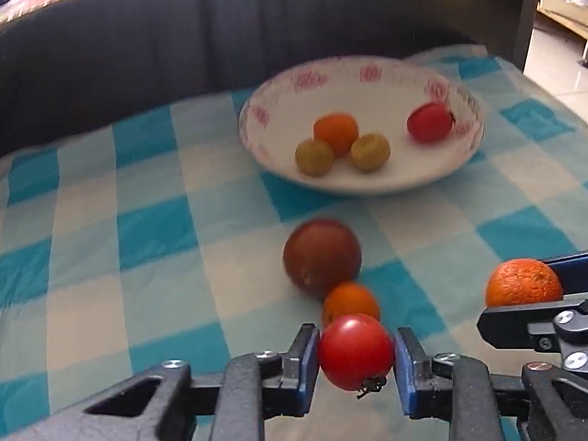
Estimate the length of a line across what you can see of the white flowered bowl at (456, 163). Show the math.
Physical size ≈ 17.9 cm
Edge pixels: (238, 125), (484, 125)
Size in the image = 484 - 238 = 246 px
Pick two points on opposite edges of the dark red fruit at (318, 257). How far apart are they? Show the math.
Physical size ≈ 4.2 cm
Edge pixels: (288, 276), (355, 235)
Size in the image = √((355 - 288)² + (276 - 235)²) = 79 px
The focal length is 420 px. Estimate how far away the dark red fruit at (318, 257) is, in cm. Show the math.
Depth = focal length · physical size / size in the image = 420 · 4.2 / 79 = 22.3 cm
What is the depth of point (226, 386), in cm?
8.7
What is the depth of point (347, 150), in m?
0.30
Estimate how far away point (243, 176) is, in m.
0.30
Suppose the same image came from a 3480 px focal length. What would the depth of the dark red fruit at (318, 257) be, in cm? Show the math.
Depth = focal length · physical size / size in the image = 3480 · 4.2 / 79 = 185.0 cm
